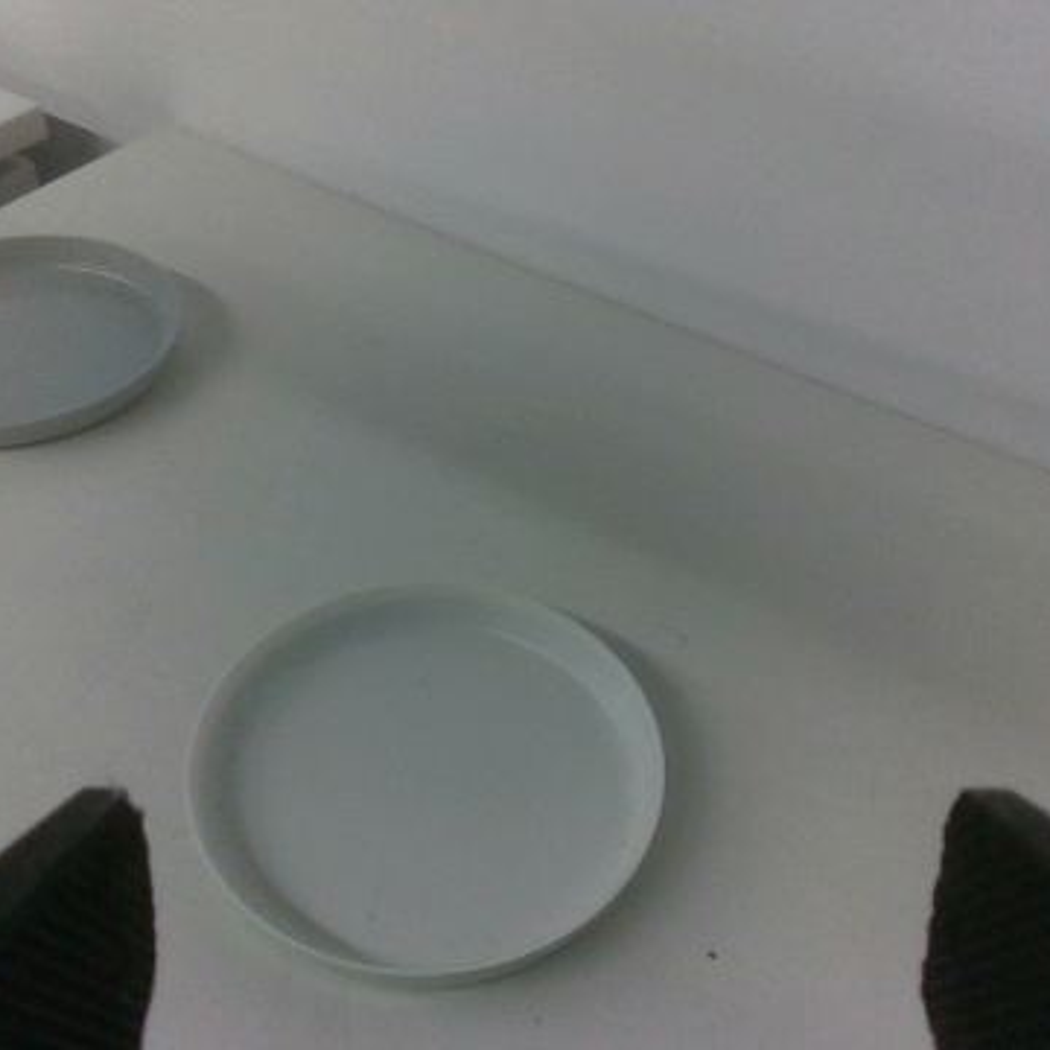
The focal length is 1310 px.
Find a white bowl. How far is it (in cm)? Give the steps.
Location: (430, 774)
Opposite edges: (191, 787), (666, 787)
Size in the image = 666 - 191 = 475 px
Actual size ≈ 18.4 cm
Depth = focal length × actual size / size in the image = 1310 × 18.4 / 475 = 50.7 cm
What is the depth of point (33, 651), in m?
0.579
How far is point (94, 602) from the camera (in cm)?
60.2
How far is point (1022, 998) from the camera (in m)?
0.101
